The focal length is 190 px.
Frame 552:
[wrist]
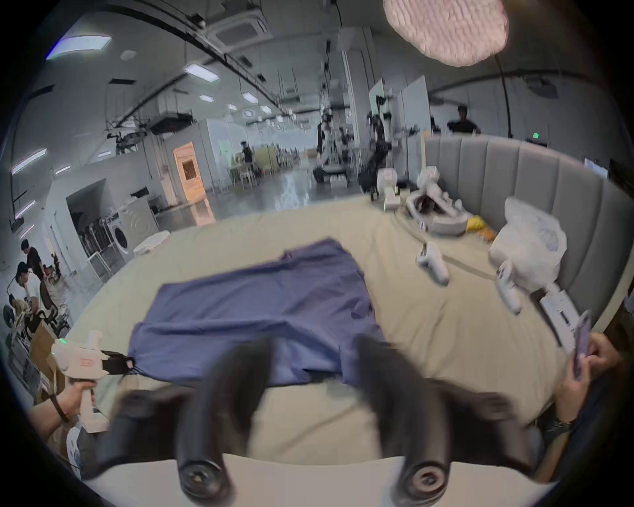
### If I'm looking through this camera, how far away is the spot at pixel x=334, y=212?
2.8 ft

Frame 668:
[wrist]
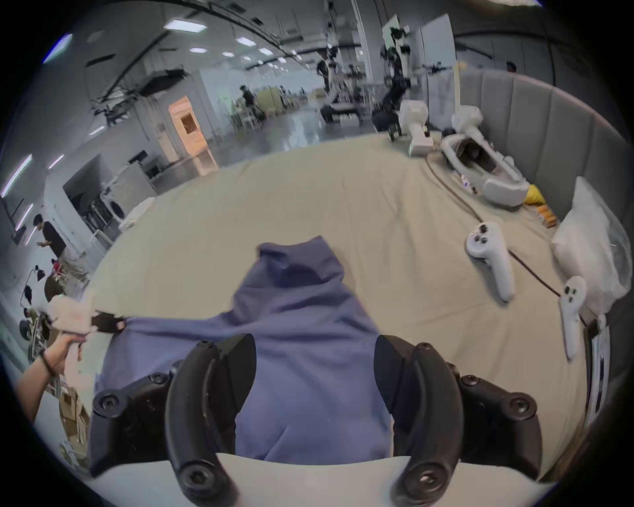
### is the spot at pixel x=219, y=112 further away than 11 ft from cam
yes

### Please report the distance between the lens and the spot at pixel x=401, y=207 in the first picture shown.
2.6 ft

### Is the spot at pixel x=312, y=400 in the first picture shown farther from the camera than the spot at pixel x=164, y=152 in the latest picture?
no

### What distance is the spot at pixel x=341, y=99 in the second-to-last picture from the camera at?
17.7 ft

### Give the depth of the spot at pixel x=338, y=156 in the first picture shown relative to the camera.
12.7 ft

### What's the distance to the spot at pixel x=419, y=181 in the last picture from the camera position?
1.3 ft

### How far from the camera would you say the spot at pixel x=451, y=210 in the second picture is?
1.0 ft

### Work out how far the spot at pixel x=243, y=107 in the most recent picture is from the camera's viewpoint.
15.0 ft

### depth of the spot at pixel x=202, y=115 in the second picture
14.8 ft

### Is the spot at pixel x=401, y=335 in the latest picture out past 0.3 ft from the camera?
yes

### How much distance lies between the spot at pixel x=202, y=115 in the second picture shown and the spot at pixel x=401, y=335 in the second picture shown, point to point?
25.3 ft

